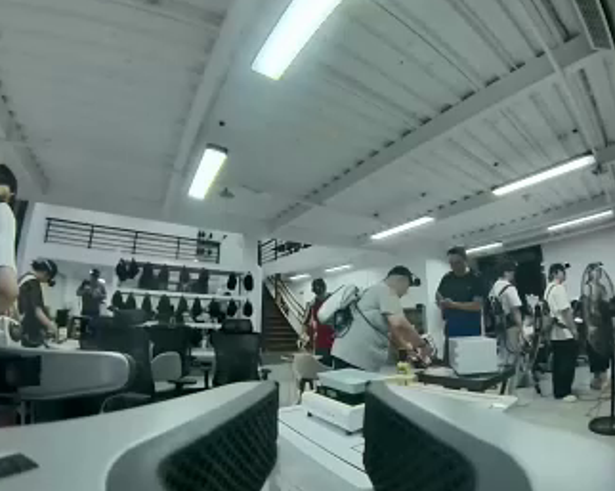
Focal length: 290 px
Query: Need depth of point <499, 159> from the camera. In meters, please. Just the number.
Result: 2.98
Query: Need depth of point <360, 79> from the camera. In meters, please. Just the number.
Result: 2.02
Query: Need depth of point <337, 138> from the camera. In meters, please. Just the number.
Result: 2.82
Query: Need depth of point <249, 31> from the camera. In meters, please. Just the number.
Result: 1.61
